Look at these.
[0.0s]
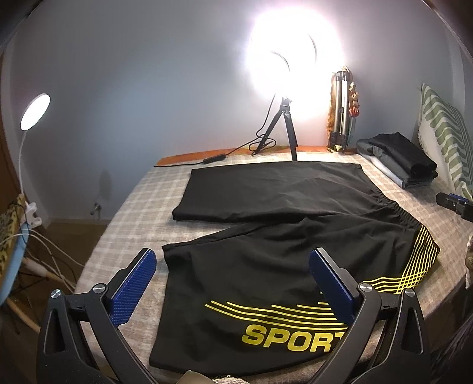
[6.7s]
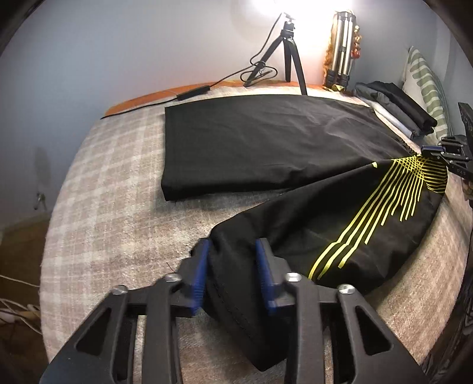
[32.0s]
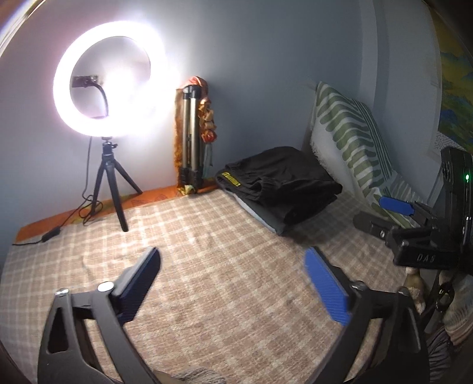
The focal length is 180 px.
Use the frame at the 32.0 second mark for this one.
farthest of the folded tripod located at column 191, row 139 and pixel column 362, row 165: Pixel column 362, row 165.
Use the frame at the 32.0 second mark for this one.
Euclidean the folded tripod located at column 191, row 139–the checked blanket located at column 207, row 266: 30.5 centimeters.
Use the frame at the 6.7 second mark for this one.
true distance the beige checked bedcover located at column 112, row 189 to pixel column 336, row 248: 20.9 centimeters.
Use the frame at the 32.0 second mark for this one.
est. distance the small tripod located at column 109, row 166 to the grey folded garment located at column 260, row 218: 36.3 centimeters.
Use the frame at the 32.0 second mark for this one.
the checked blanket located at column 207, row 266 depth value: 29.8 centimeters.
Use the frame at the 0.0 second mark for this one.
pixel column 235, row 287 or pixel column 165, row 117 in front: Pixel column 235, row 287.
